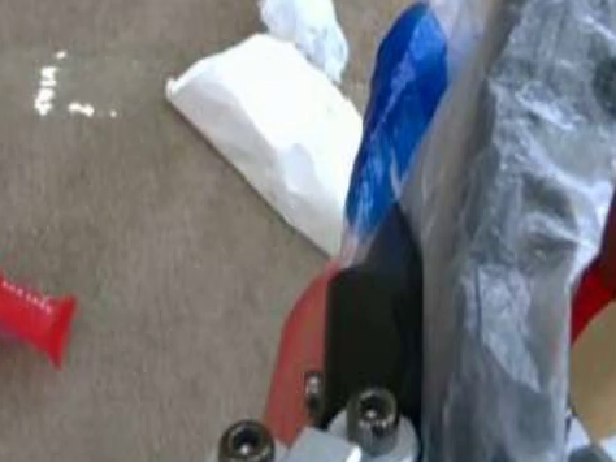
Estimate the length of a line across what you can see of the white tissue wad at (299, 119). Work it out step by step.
Real size: about 10.4 cm
Edges: (243, 176), (333, 86)
Size in pixels = sqrt((333 - 243)^2 + (176 - 86)^2) = 127 px
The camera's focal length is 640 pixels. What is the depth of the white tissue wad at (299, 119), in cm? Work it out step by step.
Distance = focal length * real size / size in pixels = 640 * 10.4 / 127 = 52.4 cm
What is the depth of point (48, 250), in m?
0.432
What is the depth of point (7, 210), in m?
0.427
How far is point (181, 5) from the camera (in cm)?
54.7
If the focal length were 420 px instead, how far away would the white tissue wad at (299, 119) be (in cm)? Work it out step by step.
Distance = focal length * real size / size in pixels = 420 * 10.4 / 127 = 34.4 cm
